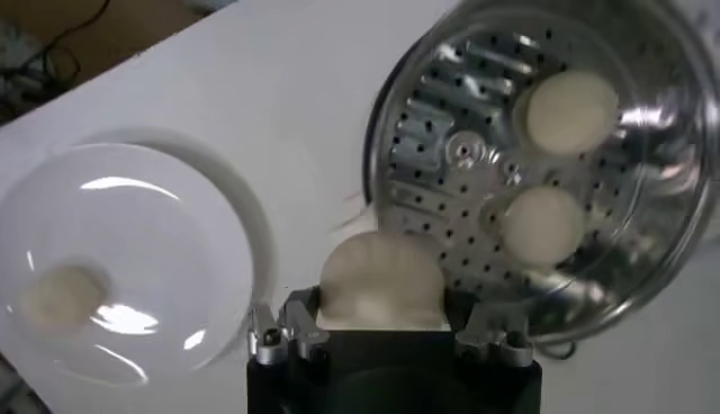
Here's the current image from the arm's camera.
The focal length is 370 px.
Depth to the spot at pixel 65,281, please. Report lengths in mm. 466 mm
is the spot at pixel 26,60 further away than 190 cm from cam no
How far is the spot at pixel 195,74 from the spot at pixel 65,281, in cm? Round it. 31 cm
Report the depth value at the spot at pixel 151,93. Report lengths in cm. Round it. 45 cm
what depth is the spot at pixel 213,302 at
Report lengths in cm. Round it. 50 cm
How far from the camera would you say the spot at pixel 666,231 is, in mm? 331 mm
